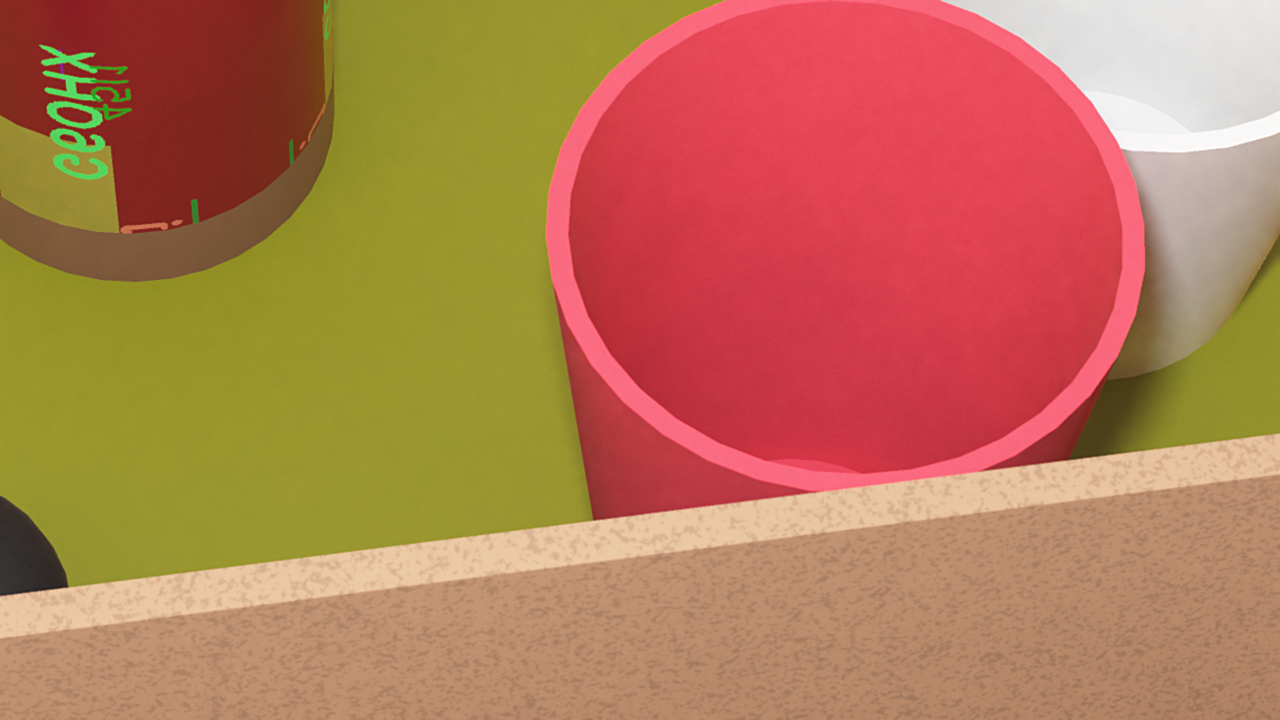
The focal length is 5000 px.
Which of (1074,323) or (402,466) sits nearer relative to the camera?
(1074,323)

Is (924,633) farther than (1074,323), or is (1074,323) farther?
(1074,323)

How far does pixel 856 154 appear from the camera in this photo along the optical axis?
0.728 m

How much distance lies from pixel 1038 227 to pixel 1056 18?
10.4 cm

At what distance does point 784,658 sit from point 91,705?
0.086 metres

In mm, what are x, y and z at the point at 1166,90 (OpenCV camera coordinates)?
(86, -44, 821)

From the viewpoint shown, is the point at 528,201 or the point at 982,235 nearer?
the point at 982,235

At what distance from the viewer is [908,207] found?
734mm

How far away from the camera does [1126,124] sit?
0.824m

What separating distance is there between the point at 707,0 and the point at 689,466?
0.185 metres

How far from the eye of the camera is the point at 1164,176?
0.730 m

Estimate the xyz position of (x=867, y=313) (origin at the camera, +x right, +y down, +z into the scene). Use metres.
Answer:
(0.034, -0.007, 0.757)

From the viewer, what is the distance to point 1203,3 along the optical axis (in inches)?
31.59

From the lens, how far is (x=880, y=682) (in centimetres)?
63.2

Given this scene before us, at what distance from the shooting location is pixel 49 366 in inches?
31.41

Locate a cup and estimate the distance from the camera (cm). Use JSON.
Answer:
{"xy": [835, 255], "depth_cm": 74.7}

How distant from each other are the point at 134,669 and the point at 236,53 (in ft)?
0.607

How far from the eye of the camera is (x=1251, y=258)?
0.778 meters
